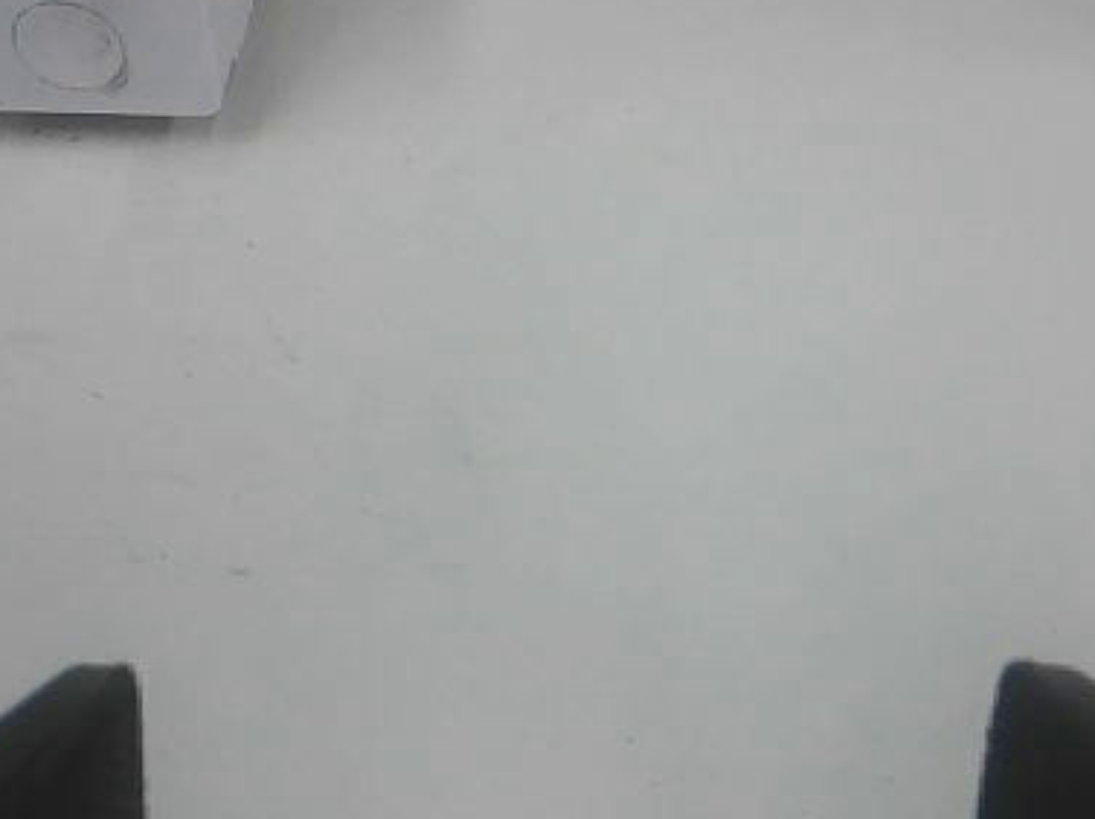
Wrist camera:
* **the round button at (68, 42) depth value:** 0.48 metres.
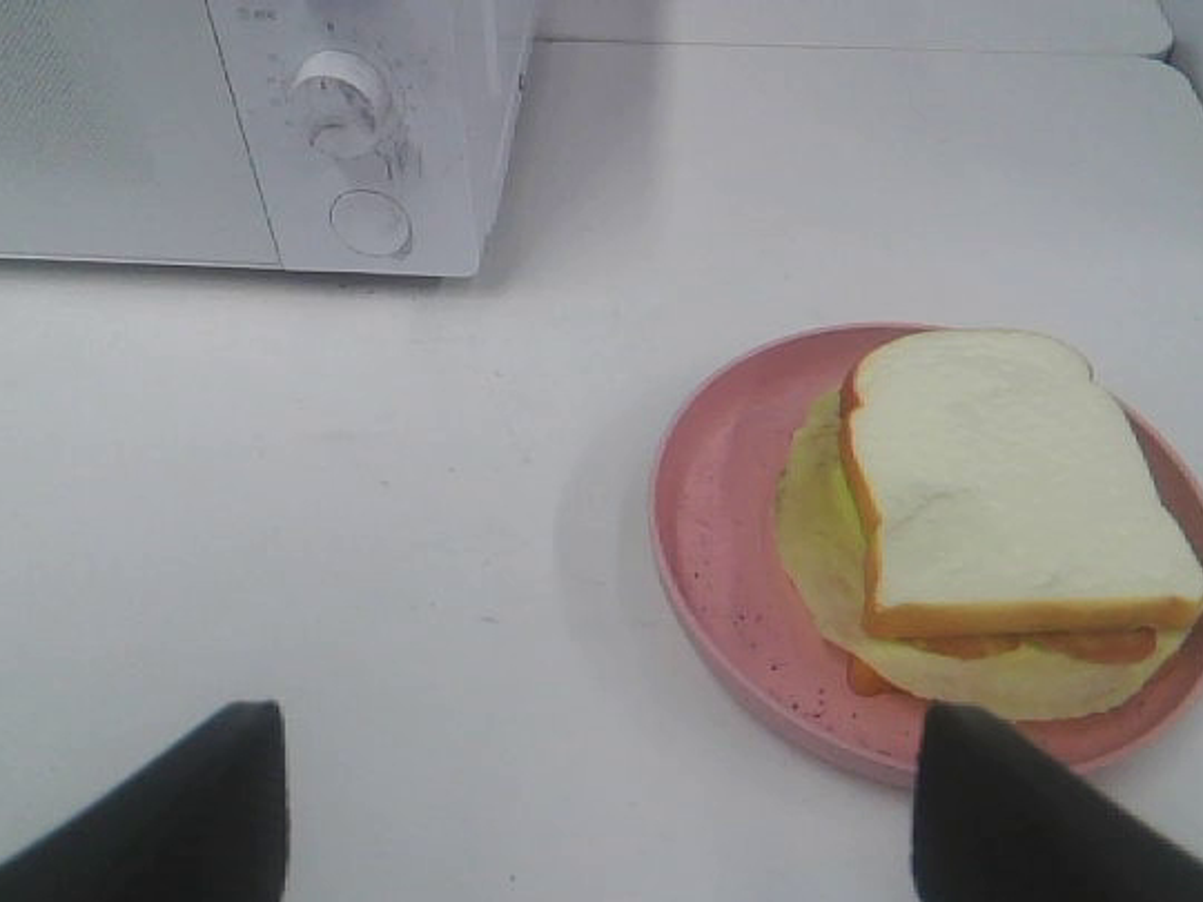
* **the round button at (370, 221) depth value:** 0.50 metres.
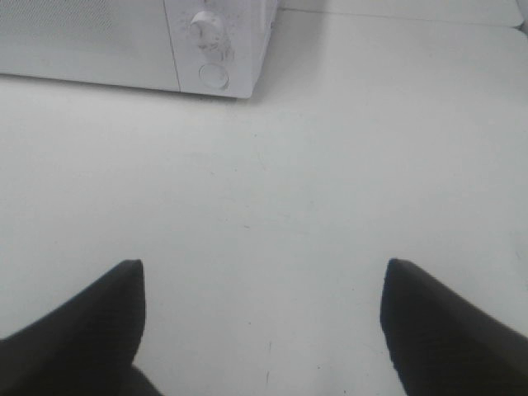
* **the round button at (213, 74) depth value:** 0.50 metres.
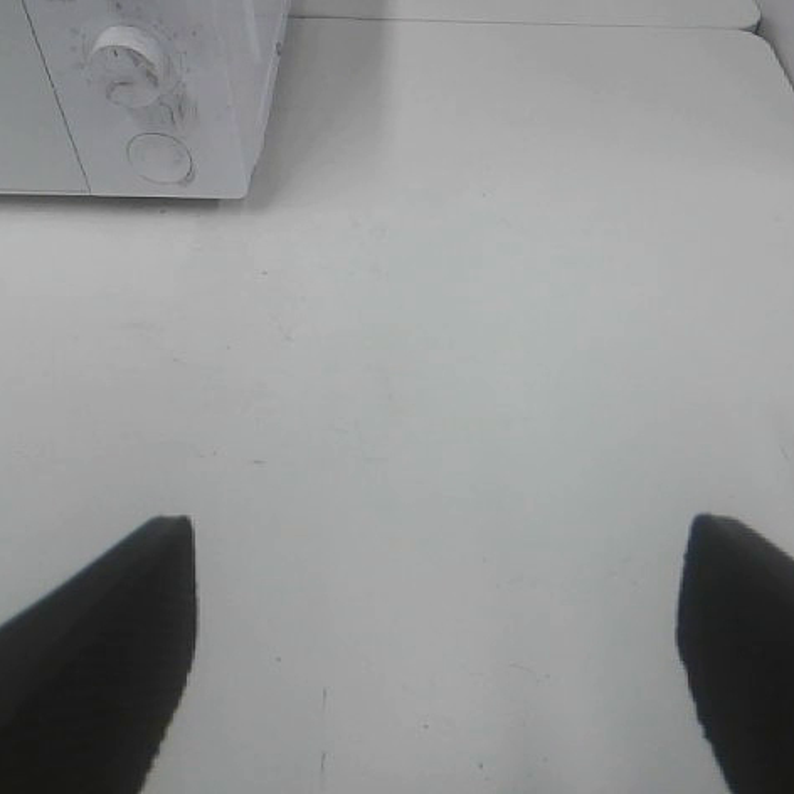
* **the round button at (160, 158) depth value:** 0.49 metres.
